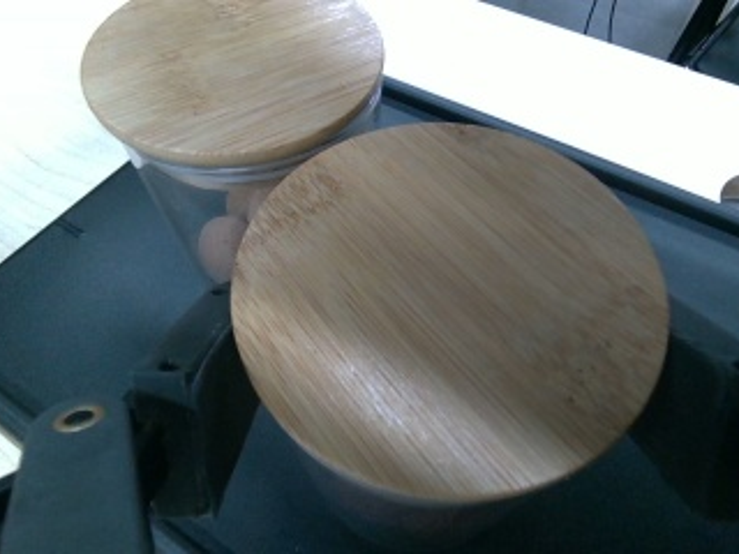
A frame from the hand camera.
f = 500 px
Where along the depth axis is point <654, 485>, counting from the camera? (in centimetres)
14.2 centimetres
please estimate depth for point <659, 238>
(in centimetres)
19.0 centimetres
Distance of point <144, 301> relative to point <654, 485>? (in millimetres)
175 millimetres
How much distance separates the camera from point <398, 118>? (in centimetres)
23.0 centimetres
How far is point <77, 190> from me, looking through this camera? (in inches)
8.8 inches
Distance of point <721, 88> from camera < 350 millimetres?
yes
